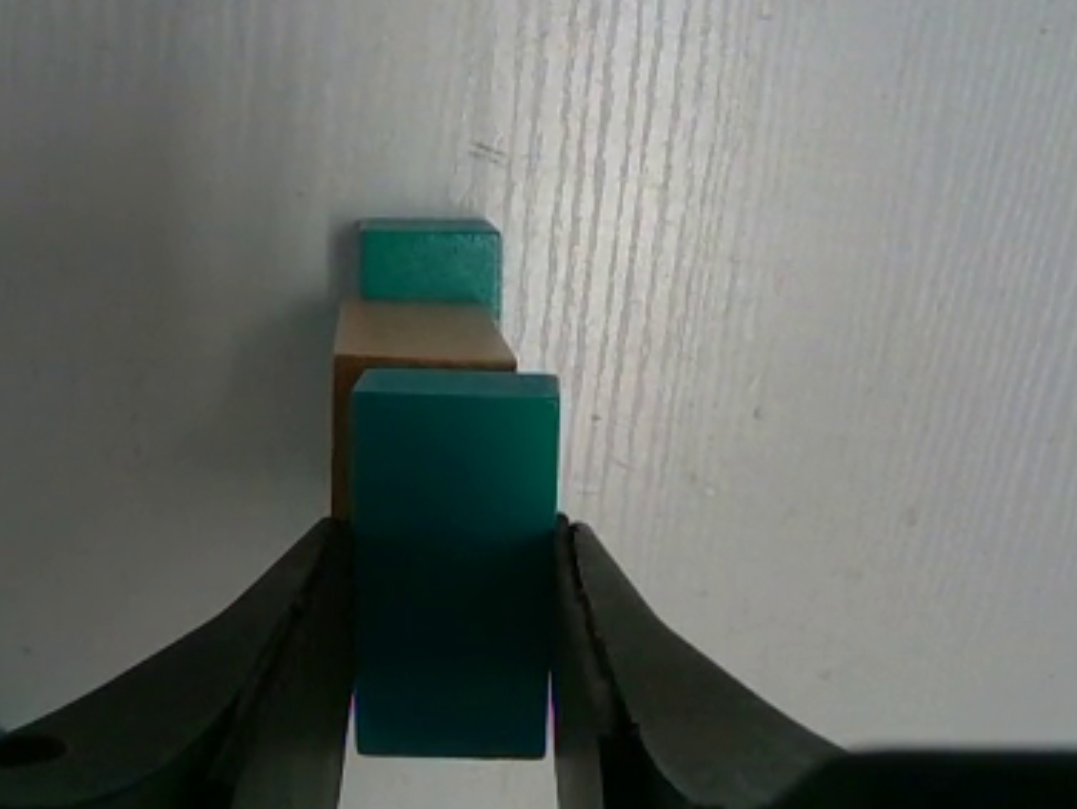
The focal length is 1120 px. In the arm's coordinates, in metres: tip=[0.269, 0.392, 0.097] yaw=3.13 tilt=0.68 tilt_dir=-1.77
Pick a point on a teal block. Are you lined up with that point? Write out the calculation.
Teal block: pixel (455, 447)
Going straight down, the gripper lands at: (456, 544)
Gap right in the picture ≈ -0.001 m
Gap up in the picture ≈ 0.016 m
Picture right, in the arm's axes = (cos(yaw), sin(yaw)) = (cos(3.13), sin(3.13)) = (-1.000, 0.012)
Picture up, in the arm's axes = (-sin(yaw), cos(yaw)) = (-0.012, -1.000)
Move = gap right * picture right + gap up * picture up = -0.001 * (-1.000, 0.012) + 0.016 * (-0.012, -1.000) = (0.001, -0.016) m
New position = tip + move = (0.269, 0.392) + (0.001, -0.016) = (0.270, 0.376) m
Distance to move = sqrt(0.001^2 + (-0.016)^2) = 0.016 m
Lined up (within 0.02 m)? 0.016 < 0.02, so yes
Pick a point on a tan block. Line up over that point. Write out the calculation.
Tan block: pixel (378, 333)
Going straight down, the gripper lands at: (456, 544)
Gap right in the picture ≈ -0.008 m
Gap up in the picture ≈ 0.024 m
Picture right, in the arm's axes = (cos(yaw), sin(yaw)) = (cos(3.13), sin(3.13)) = (-1.000, 0.012)
Picture up, in the arm's axes = (-sin(yaw), cos(yaw)) = (-0.012, -1.000)
Move = gap right * picture right + gap up * picture up = -0.008 * (-1.000, 0.012) + 0.024 * (-0.012, -1.000) = (0.008, -0.024) m
New position = tip + move = (0.269, 0.392) + (0.008, -0.024) = (0.277, 0.368) m
Distance to move = sqrt(0.008^2 + (-0.024)^2) = 0.025 m
Lined up before moving (within 0.02 m)? 0.025 >= 0.02, so no
